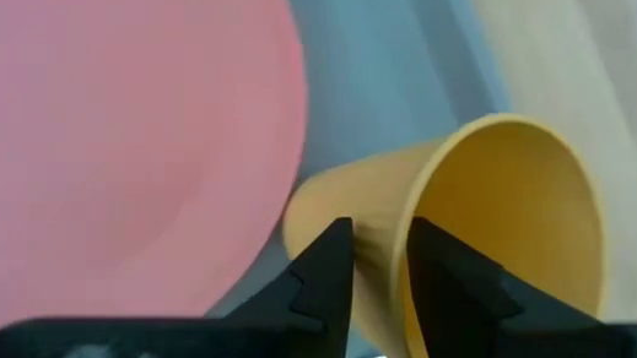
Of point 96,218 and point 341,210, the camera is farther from point 96,218.
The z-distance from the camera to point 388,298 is 9 centimeters.
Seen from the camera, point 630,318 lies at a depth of 22 centimeters.
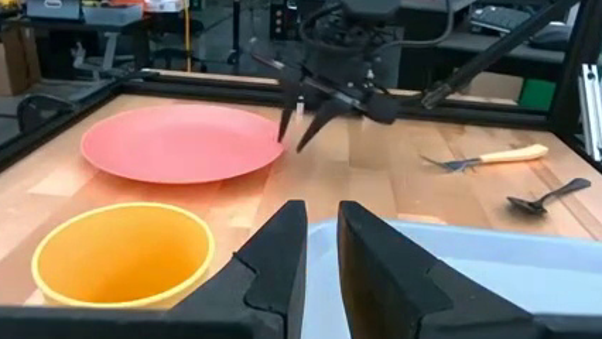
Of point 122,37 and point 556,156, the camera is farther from point 122,37.
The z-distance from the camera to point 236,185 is 50 centimeters.
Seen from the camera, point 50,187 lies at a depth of 46 centimeters.
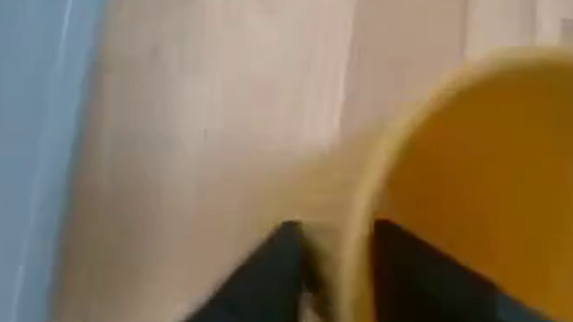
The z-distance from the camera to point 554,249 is 13 centimeters.
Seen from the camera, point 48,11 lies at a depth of 17 centimeters.
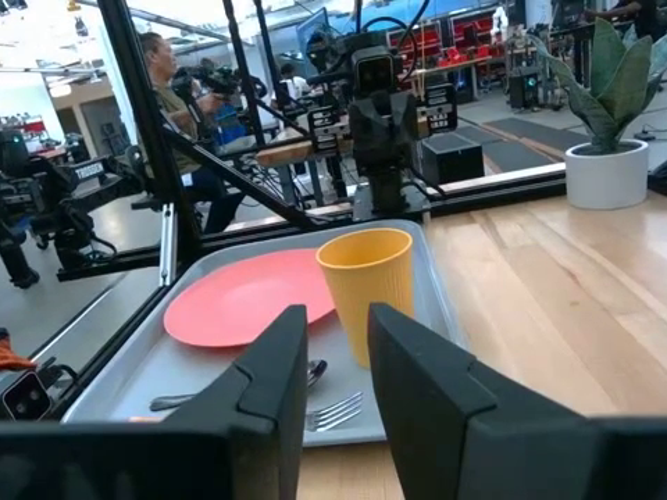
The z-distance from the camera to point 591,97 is 61 centimeters.
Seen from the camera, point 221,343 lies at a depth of 47 centimeters.
